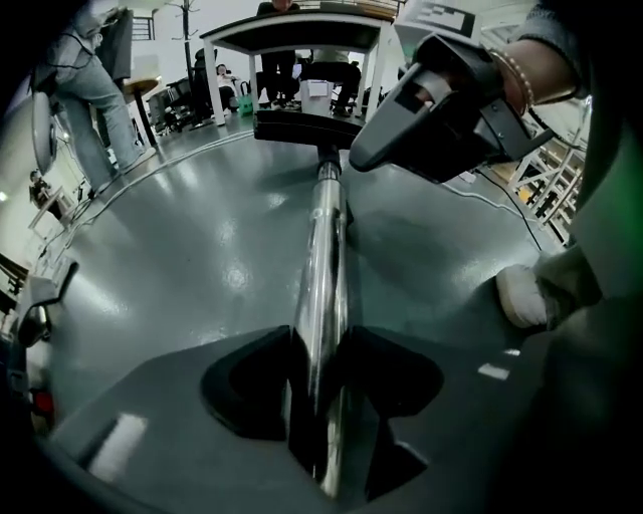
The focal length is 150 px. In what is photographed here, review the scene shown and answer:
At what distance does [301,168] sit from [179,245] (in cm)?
23.9

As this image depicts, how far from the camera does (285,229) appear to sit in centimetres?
16.6

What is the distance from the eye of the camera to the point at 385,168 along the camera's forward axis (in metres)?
0.30

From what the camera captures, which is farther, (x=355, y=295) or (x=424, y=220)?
(x=424, y=220)

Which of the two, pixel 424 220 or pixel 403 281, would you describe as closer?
pixel 403 281

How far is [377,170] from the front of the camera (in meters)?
0.29

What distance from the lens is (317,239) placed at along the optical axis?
0.398ft

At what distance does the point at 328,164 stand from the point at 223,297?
192 millimetres

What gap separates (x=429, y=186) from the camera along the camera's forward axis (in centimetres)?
27.2

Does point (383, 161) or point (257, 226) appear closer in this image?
point (383, 161)

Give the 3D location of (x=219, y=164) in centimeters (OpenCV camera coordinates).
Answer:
(-24.3, -21.8, 29.5)

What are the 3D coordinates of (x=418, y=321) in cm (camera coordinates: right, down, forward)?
(8.6, 6.0, 11.2)

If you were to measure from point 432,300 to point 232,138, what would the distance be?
765 millimetres

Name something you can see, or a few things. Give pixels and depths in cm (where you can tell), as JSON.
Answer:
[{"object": "black floor nozzle", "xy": [300, 129], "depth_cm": 18.9}, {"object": "chrome wand", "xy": [327, 251]}, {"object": "table", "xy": [300, 31]}]

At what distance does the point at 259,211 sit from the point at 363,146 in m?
0.14

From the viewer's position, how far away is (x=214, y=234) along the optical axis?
0.16 metres

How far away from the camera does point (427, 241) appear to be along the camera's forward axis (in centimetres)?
16.9

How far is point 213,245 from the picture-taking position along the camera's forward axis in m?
0.15
